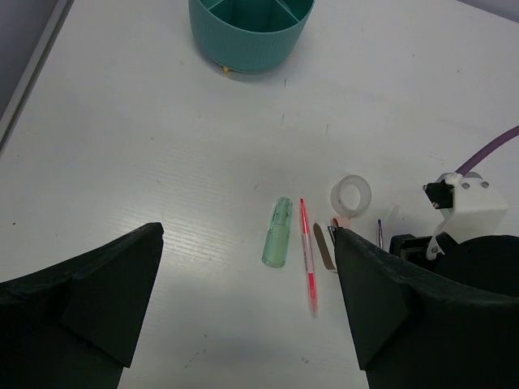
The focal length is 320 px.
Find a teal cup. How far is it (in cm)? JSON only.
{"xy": [247, 36], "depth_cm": 34.7}
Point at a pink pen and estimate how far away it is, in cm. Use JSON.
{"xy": [305, 231], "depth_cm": 39.6}
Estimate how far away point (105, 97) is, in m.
0.392
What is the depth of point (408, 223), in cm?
43.0
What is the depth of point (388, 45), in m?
0.495
